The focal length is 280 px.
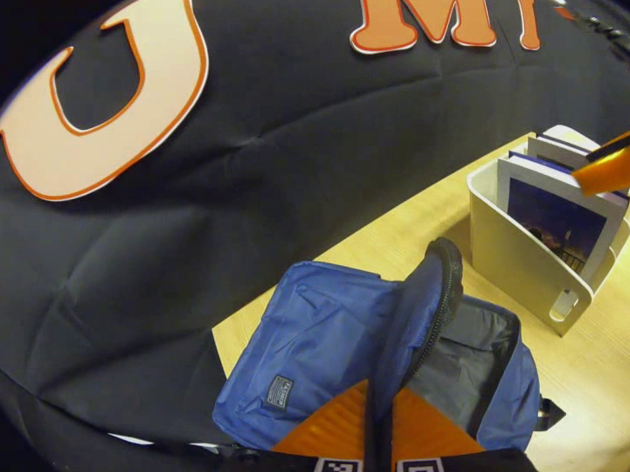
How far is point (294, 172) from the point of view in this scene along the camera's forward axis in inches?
15.69

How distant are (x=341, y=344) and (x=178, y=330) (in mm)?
317

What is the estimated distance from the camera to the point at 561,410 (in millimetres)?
186

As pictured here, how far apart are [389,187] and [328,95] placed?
267mm

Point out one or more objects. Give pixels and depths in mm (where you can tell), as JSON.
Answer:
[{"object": "cream bookshelf", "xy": [518, 255], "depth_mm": 302}, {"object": "pale wooden table", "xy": [622, 359]}, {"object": "blue schoolbag", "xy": [327, 342], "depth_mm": 342}]

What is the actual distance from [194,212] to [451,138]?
525 mm

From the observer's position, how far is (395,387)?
0.108 metres

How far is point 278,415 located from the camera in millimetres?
282

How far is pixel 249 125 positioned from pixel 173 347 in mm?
455

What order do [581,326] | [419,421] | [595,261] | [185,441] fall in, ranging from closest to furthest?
[419,421] → [595,261] → [581,326] → [185,441]

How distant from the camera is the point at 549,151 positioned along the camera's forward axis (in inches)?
11.01

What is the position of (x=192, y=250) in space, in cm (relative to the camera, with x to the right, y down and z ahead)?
(-18.3, 2.0, 38.5)

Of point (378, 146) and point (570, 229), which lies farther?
point (378, 146)

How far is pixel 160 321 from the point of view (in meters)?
0.409

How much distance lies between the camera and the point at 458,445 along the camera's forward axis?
0.059m

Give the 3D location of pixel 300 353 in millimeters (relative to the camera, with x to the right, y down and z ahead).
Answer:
(-25, 176, 340)

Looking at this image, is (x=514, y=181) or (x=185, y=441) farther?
(x=185, y=441)

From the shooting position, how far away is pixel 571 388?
20.1 centimetres
